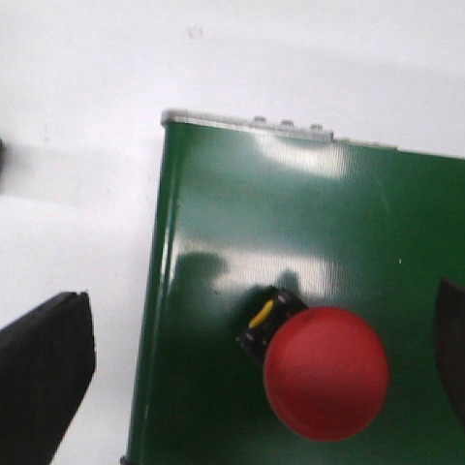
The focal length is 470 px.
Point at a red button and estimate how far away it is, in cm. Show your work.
Location: (325, 360)
Endpoints: (264, 374), (388, 374)
Apparent size = 388 - 264 = 124 px
Real size: about 3.9 cm
Distance = focal length * real size / apparent size = 470 * 3.9 / 124 = 14.8 cm
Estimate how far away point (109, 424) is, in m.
0.27
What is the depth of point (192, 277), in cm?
21.4
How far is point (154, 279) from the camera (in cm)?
21.4
